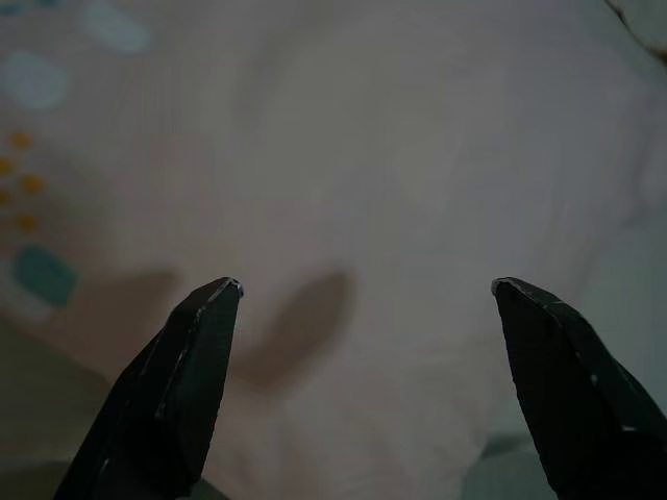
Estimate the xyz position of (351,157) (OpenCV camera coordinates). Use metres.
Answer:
(0.006, -0.038, 0.177)

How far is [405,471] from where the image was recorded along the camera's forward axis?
0.676 feet

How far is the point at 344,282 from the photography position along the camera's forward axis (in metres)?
0.18

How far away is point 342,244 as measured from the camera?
0.577 feet

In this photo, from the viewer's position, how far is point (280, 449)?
18.1 cm

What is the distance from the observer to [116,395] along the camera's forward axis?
0.230ft

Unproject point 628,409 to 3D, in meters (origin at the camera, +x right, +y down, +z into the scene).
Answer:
(0.046, 0.025, 0.066)

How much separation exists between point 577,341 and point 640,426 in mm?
17

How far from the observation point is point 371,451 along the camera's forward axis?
0.20 meters

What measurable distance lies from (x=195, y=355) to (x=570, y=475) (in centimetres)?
7.1

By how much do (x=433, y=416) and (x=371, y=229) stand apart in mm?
99

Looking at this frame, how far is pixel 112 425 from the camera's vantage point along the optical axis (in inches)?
2.60

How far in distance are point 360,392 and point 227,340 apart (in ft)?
0.34

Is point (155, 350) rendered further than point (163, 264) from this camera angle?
No

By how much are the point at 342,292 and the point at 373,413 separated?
0.06 m

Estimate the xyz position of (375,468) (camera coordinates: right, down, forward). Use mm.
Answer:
(18, 103, 199)

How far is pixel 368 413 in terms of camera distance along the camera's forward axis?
19.3 cm

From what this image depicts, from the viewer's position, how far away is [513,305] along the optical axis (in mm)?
101

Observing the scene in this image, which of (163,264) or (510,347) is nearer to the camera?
(510,347)
